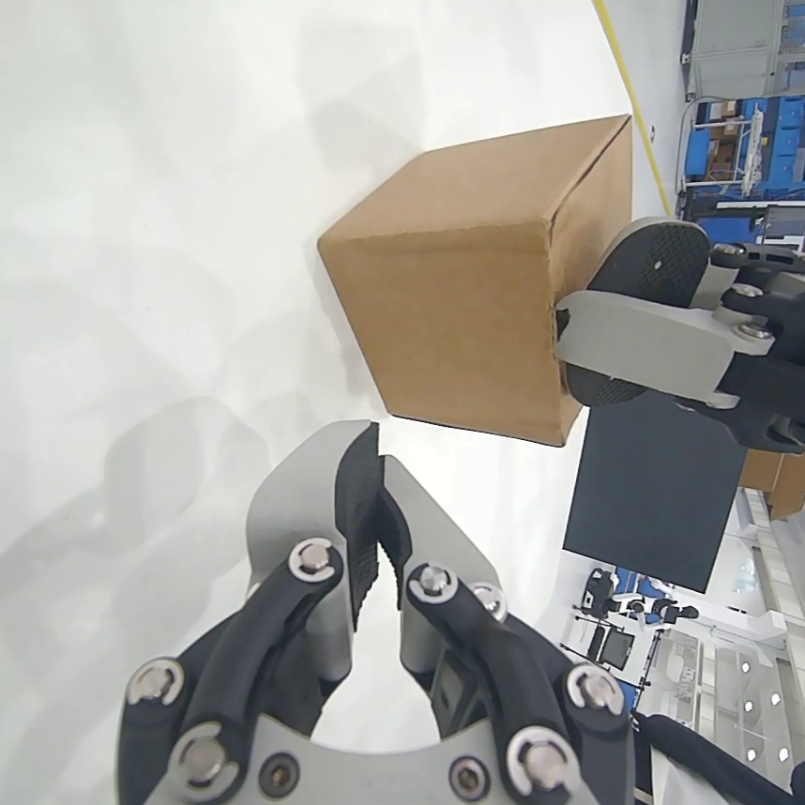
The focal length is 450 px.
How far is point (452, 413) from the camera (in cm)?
18.0
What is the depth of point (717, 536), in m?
0.954
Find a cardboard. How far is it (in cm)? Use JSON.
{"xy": [453, 266], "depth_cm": 13.2}
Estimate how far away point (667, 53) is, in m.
3.567
